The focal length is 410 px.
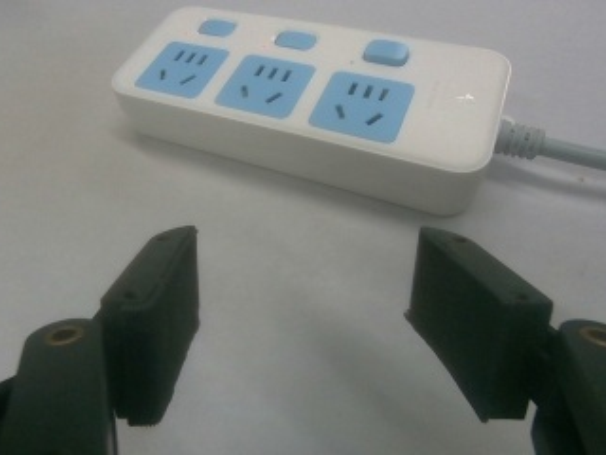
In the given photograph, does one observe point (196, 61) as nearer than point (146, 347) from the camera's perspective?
No

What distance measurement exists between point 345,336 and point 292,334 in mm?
19

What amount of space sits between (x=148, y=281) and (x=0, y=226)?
153mm

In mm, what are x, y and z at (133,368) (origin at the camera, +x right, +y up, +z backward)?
(-28, -24, -67)

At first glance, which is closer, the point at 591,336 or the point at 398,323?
the point at 591,336

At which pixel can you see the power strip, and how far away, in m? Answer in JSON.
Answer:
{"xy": [315, 93], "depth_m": 0.169}

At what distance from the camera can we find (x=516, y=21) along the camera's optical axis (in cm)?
23.3

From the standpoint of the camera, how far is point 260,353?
145 mm

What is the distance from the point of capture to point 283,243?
6.60 inches

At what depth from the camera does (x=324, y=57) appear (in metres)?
0.18

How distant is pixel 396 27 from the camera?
0.775 feet

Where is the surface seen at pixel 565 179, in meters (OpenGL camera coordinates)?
(0.107, 0.020, -0.177)

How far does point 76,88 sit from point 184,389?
184mm

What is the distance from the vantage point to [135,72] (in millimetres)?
184

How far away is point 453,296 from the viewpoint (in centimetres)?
8.6

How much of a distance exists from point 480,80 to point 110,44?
0.21 meters

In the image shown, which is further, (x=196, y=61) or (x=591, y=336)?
(x=196, y=61)

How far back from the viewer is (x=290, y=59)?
0.596 feet
